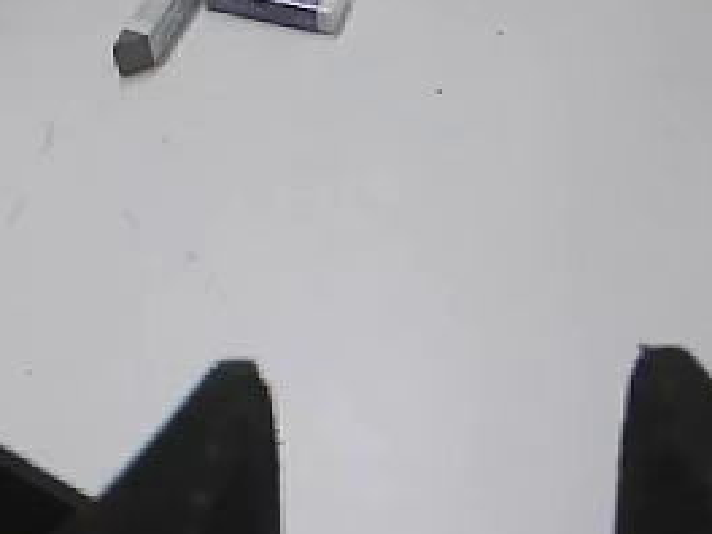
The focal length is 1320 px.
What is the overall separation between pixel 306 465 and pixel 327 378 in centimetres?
2.7

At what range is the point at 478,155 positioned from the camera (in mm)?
431

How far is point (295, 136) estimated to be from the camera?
43.8cm

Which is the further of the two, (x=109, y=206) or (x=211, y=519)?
(x=109, y=206)

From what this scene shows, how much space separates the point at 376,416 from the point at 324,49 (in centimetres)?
14.5

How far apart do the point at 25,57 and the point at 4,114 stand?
26 millimetres

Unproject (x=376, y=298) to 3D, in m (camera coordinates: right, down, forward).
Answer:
(0.006, 0.009, 0.401)

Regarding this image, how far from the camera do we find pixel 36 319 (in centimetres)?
40.2

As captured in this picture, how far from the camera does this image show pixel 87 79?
45.6 cm

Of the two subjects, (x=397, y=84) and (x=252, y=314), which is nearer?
(x=252, y=314)

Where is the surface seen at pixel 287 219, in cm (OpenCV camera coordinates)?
(-2.1, -1.5, 41.9)

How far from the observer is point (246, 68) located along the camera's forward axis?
0.46m

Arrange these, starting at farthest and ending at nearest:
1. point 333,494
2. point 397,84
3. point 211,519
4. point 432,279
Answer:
1. point 397,84
2. point 432,279
3. point 333,494
4. point 211,519

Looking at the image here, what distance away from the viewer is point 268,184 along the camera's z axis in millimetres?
427

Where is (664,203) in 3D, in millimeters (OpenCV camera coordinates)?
(99, -20, 416)

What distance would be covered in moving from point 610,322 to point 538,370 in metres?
0.03

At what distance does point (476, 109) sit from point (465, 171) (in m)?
0.03

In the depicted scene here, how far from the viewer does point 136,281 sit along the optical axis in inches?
16.06

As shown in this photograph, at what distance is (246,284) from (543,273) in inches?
3.56

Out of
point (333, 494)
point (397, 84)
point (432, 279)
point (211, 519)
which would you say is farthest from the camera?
point (397, 84)

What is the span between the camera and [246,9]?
468mm

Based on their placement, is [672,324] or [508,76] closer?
[672,324]

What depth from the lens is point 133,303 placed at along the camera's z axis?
0.40 meters
